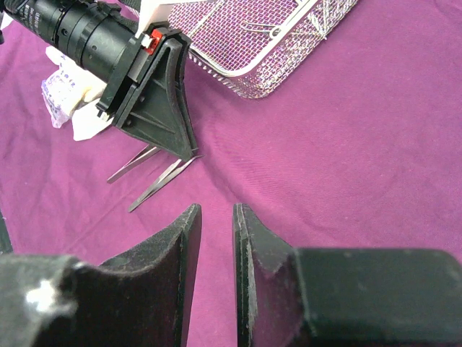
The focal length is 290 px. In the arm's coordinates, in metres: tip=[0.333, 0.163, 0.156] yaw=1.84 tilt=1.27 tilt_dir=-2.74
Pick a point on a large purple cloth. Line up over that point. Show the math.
Large purple cloth: at (345, 159)
Where the gripper would land: (273, 241)
Gap right in the image ≈ 0.074 m
Gap up in the image ≈ 0.072 m
Image right, in the arm's axes = (cos(yaw), sin(yaw)) = (cos(1.84), sin(1.84)) = (-0.266, 0.964)
Image up, in the arm's axes = (-sin(yaw), cos(yaw)) = (-0.964, -0.266)
Move = gap right × image right + gap up × image up = 0.074 × (-0.266, 0.964) + 0.072 × (-0.964, -0.266) = (-0.089, 0.052) m
Goal = tip + move = (0.333, 0.163) + (-0.089, 0.052) = (0.244, 0.215) m
Distance to move = √((-0.089)² + 0.052²) = 0.103 m
Already lined up (within 0.02 m)? 0.103 ≥ 0.02, so no
